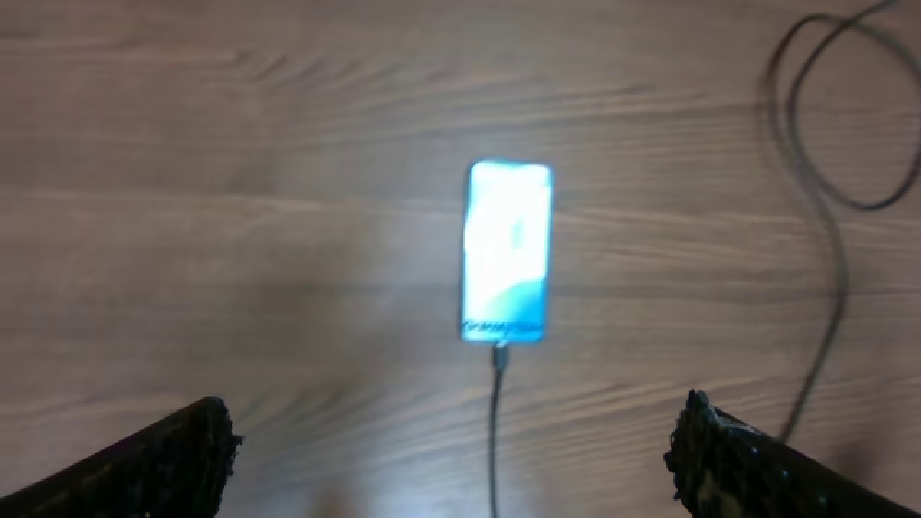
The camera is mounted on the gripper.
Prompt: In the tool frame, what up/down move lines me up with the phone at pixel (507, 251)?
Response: 103mm down

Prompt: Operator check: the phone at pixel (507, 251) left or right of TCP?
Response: Right

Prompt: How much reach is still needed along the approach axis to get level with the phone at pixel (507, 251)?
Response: 305mm

